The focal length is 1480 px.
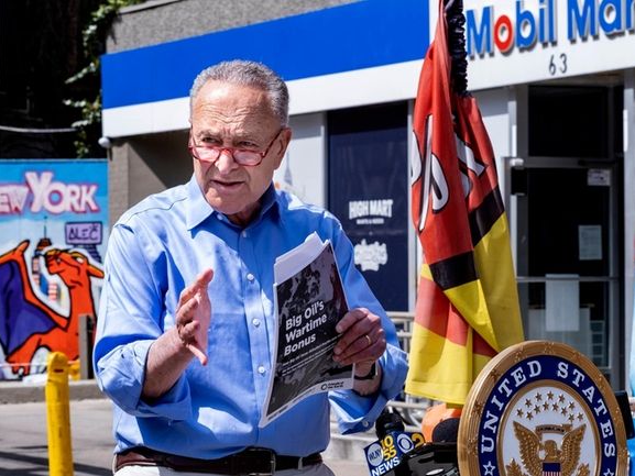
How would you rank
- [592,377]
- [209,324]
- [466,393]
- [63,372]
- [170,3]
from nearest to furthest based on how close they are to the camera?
[209,324] → [592,377] → [466,393] → [63,372] → [170,3]

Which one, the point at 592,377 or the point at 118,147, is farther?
the point at 118,147

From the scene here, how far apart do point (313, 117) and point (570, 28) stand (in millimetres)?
3707

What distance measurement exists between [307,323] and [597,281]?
31.5 ft

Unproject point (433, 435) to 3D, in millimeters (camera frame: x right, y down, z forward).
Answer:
(439, 752, 5602)

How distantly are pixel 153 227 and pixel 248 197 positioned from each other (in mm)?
230

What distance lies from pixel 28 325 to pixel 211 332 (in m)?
16.2

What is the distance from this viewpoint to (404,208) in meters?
13.6

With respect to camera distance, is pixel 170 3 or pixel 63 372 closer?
pixel 63 372

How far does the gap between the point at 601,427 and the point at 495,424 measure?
38cm

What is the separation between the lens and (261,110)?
332cm

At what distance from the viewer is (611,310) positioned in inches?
491

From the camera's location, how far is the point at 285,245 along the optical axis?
3447 mm

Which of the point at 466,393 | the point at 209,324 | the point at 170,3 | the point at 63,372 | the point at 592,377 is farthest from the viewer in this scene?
the point at 170,3

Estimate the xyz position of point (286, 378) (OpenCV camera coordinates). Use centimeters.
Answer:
(-7, 30, 314)

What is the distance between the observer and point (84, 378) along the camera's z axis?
18.3 m

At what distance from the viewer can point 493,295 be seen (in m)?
7.27

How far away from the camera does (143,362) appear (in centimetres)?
312

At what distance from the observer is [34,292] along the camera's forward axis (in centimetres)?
1923

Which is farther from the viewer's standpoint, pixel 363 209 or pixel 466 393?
pixel 363 209

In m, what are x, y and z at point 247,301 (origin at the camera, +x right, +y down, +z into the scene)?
(-0.16, 0.14, 3.35)

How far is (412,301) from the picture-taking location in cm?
1350

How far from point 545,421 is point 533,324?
315 inches
